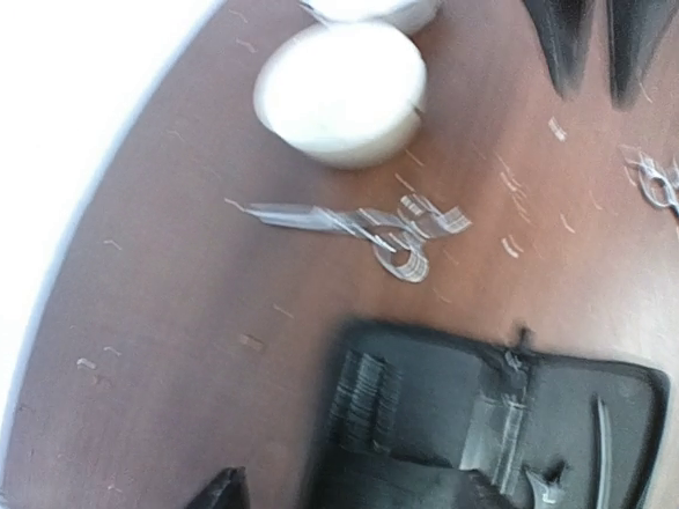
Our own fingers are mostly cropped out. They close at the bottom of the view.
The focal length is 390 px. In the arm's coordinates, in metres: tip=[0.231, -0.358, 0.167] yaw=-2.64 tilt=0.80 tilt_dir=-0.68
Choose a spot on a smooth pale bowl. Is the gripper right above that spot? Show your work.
Smooth pale bowl: at (340, 91)
Where the gripper would land: (433, 444)
Error right in the picture ≈ -0.052 m
Error up in the picture ≈ 0.255 m
Picture right, in the arm's axes = (cos(yaw), sin(yaw)) = (cos(-2.64), sin(-2.64)) = (-0.877, -0.481)
Picture up, in the arm's axes = (-sin(yaw), cos(yaw)) = (0.481, -0.877)
Move = error right * picture right + error up * picture up = -0.052 * (-0.877, -0.481) + 0.255 * (0.481, -0.877) = (0.168, -0.199) m
Target = tip + move = (0.231, -0.358) + (0.168, -0.199) = (0.399, -0.557) m
Distance to move = sqrt(0.168^2 + (-0.199)^2) = 0.260 m
Lined up (within 0.02 m)? 0.260 >= 0.02, so no
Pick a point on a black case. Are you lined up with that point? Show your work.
Black case: at (435, 425)
Where the gripper would land: (433, 444)
Error right in the picture ≈ 0.002 m
Error up in the picture ≈ 0.012 m
Picture right, in the arm's axes = (cos(yaw), sin(yaw)) = (cos(-2.64), sin(-2.64)) = (-0.877, -0.481)
Picture up, in the arm's axes = (-sin(yaw), cos(yaw)) = (0.481, -0.877)
Move = error right * picture right + error up * picture up = 0.002 * (-0.877, -0.481) + 0.012 * (0.481, -0.877) = (0.004, -0.011) m
Target = tip + move = (0.231, -0.358) + (0.004, -0.011) = (0.235, -0.369) m
Distance to move = sqrt(0.004^2 + (-0.011)^2) = 0.012 m
Lined up (within 0.02 m)? 0.012 < 0.02, so yes
